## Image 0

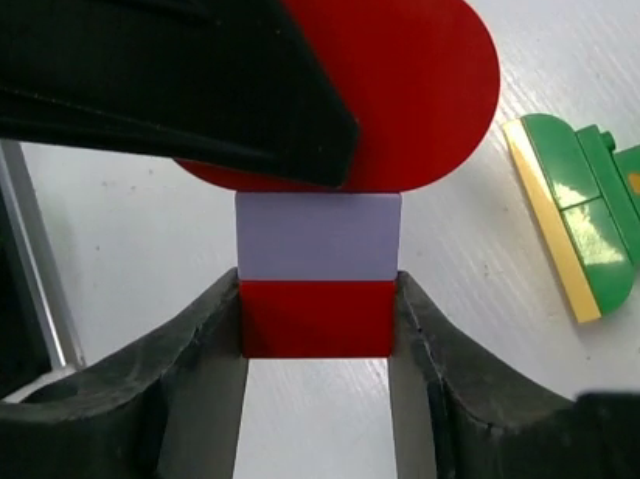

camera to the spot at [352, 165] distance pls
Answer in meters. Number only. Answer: 0.112
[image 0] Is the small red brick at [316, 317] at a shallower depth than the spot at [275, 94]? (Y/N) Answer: N.
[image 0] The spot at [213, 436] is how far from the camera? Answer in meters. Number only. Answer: 0.106
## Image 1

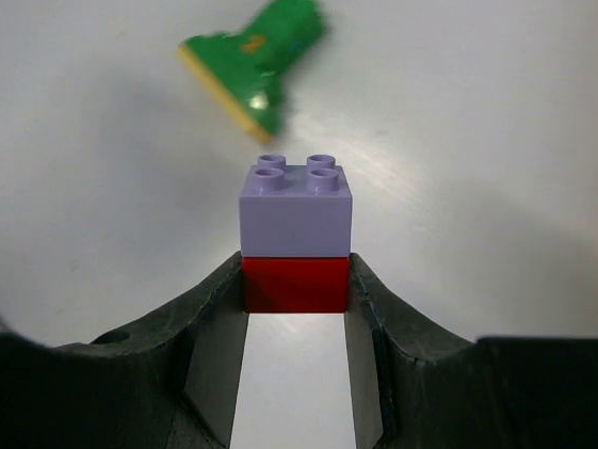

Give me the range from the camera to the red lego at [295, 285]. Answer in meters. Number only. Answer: 0.130
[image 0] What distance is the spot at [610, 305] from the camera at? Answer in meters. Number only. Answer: 0.243
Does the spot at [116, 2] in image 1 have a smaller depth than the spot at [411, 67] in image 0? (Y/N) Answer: N.
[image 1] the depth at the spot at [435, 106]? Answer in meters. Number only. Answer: 0.280
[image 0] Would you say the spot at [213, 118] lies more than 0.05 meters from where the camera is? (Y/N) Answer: Y.
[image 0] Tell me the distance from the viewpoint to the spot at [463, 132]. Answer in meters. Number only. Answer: 0.109
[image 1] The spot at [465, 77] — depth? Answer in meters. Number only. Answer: 0.276
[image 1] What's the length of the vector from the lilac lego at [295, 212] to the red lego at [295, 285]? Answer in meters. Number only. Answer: 0.025
